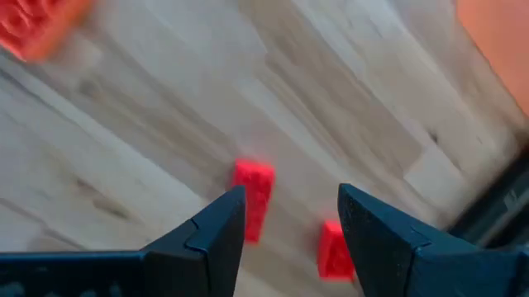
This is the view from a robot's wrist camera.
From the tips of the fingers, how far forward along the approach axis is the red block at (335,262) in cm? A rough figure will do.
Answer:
10 cm
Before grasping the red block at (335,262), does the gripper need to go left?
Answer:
no
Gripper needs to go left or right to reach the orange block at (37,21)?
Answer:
left
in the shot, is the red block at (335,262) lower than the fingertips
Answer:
yes
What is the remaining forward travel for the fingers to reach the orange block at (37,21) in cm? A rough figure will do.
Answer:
8 cm
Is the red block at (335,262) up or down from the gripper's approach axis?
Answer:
down
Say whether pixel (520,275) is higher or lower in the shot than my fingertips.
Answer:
lower
